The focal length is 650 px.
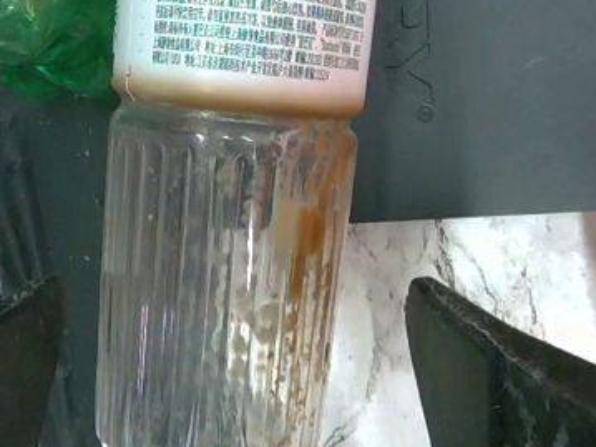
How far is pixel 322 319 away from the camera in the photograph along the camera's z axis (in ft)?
0.44

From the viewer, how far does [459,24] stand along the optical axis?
0.16 m

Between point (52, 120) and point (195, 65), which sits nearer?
point (195, 65)

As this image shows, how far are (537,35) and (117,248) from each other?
0.11 metres

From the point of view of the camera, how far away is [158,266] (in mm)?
122

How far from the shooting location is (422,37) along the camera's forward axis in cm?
15.8

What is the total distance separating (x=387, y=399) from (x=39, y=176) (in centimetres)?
12.8

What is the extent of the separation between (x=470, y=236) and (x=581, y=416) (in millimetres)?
119

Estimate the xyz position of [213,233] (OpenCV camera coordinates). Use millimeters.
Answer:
(-16, 2, 120)

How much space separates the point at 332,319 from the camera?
0.14m

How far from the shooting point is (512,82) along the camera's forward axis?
158mm

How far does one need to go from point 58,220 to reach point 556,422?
0.17 metres

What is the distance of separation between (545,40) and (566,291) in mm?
74

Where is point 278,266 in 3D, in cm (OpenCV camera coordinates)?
(-0.4, 0.8, 12.4)

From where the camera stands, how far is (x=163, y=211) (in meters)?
0.12

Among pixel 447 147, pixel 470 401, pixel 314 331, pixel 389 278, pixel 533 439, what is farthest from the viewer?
pixel 389 278

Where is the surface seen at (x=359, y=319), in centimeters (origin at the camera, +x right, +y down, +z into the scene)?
(1.8, 2.9, 19.8)

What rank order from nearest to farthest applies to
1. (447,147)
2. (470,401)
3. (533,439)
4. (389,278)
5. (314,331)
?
(533,439) → (470,401) → (314,331) → (447,147) → (389,278)

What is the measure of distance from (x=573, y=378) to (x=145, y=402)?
7.8cm

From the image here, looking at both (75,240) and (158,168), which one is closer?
(158,168)

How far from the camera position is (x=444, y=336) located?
0.399 feet

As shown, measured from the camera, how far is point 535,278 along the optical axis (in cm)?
19.0
